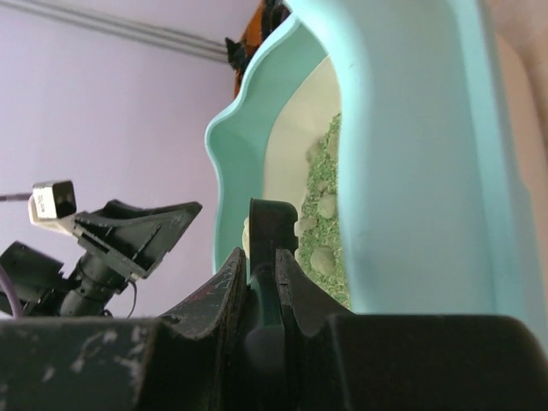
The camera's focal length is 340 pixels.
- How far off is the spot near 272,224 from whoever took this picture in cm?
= 18.2
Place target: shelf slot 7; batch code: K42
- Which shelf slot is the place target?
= Slot 7
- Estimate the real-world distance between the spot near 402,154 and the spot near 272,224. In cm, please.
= 7.5
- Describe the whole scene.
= The view is tilted, with a black gripper at the bottom and a large pale teal container with a wavy rim beside it. Green, granular-looking material with lighter lumps is visible inside the container. On the left, black equipment stands out against a pale, pinkish wall.
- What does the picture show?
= A black gripper is in front of a pale teal container with green, granular-looking material and lighter lumps inside.
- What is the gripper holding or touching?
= It seems to be holding a dark, upright object with a rounded top between its fingers.
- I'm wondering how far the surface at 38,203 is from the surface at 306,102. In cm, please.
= 32.6
